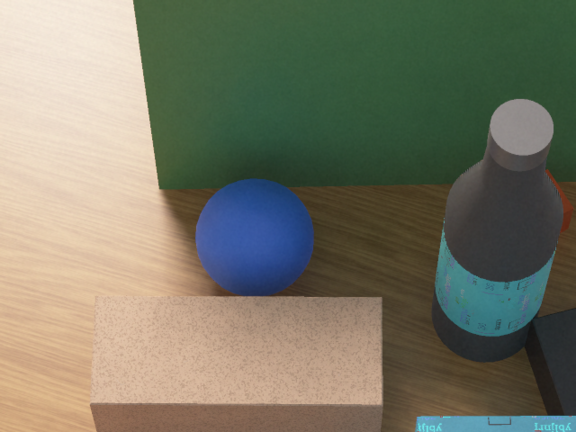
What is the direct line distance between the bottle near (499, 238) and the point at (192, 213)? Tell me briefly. Estimated: 240 millimeters.
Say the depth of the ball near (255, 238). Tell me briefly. 1168 millimeters or so.
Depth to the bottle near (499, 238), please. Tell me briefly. Roughly 1068 millimeters from the viewpoint.
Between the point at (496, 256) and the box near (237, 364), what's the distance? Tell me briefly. 156 millimeters
